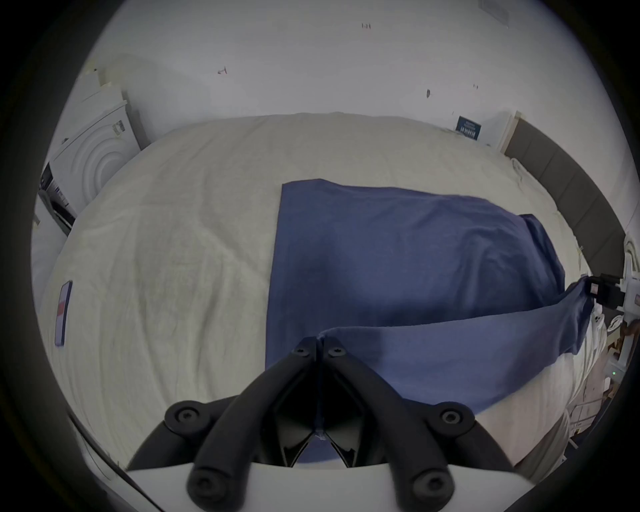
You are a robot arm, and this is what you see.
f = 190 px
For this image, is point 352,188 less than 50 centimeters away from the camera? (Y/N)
Y

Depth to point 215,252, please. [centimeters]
Somewhere near 22.8 centimeters.

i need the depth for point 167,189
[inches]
12.4 inches or so.

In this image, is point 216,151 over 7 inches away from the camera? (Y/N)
Y

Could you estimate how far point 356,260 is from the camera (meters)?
About 0.227 meters.

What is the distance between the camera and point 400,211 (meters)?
About 0.279 meters.

